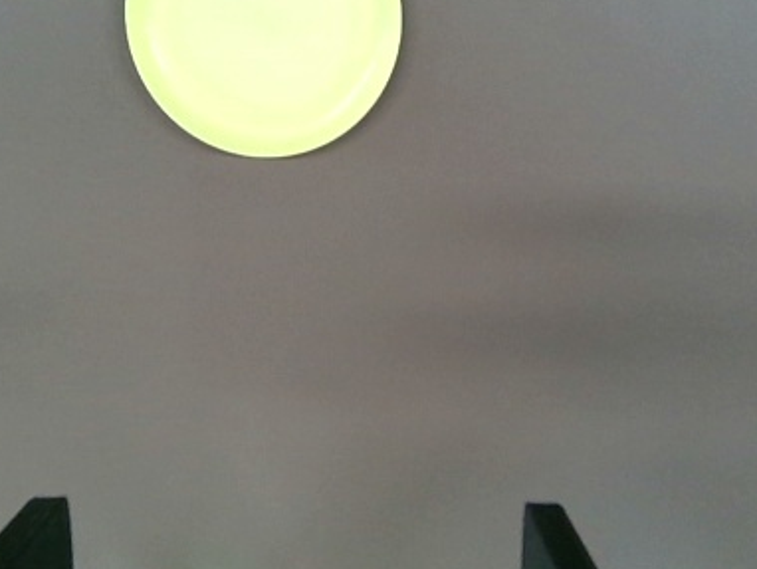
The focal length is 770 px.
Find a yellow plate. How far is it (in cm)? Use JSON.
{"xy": [264, 12], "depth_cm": 52.6}
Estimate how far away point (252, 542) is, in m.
0.659
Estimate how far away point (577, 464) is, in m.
0.654
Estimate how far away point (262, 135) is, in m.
0.549
